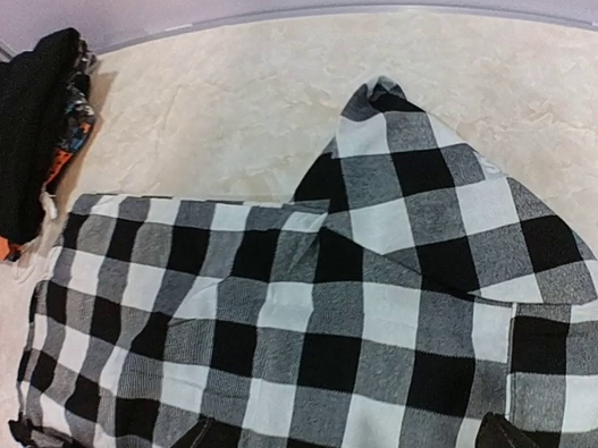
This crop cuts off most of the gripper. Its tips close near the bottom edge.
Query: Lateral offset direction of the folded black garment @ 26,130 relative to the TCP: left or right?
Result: left
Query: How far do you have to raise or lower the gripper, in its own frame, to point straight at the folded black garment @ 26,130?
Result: 2.7in up
